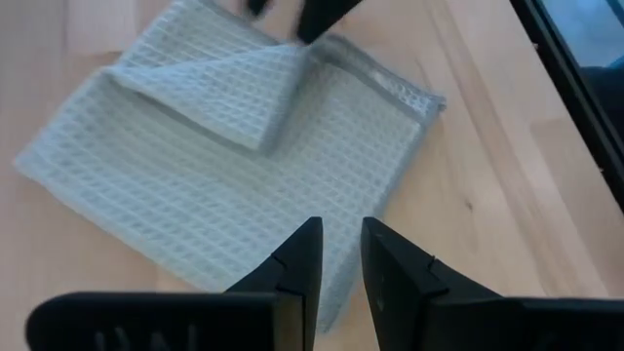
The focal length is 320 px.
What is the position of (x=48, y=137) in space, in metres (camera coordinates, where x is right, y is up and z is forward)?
(-0.166, 0.025, 0.195)

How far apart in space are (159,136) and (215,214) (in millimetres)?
65

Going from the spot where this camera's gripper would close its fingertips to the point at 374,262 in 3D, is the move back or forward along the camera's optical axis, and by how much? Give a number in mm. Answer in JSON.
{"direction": "back", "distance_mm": 23}

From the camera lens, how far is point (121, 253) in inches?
7.08

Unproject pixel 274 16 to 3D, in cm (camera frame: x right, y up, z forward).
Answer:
(-3.2, 13.1, 25.2)

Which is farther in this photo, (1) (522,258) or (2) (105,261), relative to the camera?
(1) (522,258)

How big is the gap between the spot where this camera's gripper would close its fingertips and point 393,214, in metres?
0.11

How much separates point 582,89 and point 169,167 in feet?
1.11

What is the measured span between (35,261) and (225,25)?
198 millimetres

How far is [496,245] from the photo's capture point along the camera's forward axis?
213mm

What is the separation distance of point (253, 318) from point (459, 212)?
0.21 m

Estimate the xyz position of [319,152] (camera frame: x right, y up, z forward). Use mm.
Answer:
(3, 18, 217)

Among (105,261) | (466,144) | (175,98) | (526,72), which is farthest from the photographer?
(526,72)

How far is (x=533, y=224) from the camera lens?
222mm

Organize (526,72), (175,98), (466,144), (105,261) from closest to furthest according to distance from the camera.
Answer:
(105,261)
(175,98)
(466,144)
(526,72)

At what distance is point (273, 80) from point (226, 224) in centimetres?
10.4

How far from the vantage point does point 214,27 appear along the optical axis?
241mm

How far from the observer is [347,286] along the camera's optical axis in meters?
0.19

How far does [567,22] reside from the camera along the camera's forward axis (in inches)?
11.53

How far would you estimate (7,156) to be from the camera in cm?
18.9

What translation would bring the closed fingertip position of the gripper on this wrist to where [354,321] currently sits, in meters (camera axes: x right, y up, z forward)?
(0.013, -0.065, 0.075)

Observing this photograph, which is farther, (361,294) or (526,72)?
(526,72)

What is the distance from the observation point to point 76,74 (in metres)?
0.21

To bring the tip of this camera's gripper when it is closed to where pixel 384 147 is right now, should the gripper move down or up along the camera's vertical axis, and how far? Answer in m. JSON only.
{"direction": "up", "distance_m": 0.041}

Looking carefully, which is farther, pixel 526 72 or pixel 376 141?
pixel 526 72

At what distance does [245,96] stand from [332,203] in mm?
94

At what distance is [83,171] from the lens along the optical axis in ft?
0.63
